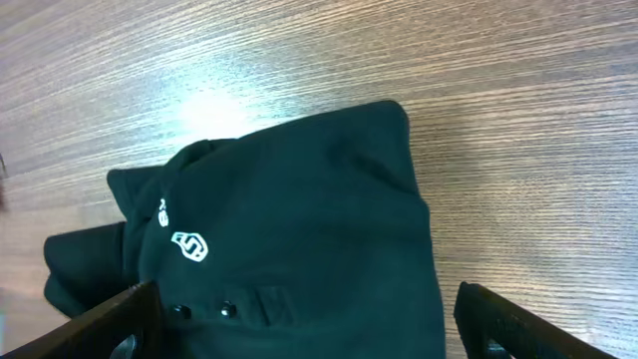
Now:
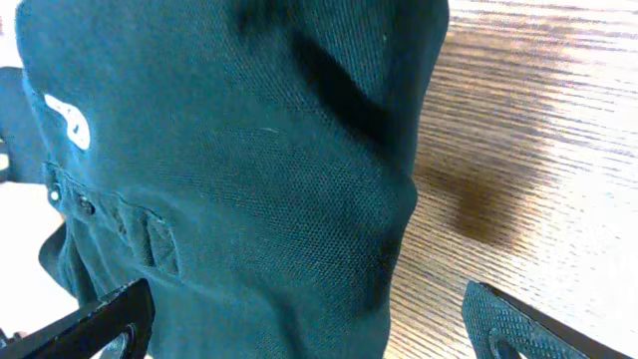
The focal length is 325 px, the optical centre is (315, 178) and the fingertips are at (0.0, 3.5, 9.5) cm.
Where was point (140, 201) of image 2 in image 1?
[252, 281]
